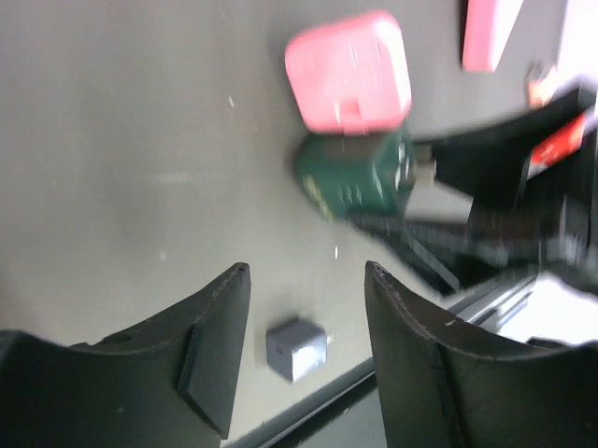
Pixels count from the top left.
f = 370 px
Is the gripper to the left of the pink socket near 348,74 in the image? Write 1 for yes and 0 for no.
1
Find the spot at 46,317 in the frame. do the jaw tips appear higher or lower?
The jaw tips are higher in the frame.
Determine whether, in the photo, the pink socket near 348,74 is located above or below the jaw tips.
The pink socket near 348,74 appears above the jaw tips in the photo.
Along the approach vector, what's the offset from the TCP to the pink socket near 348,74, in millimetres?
Around 107 mm to go.
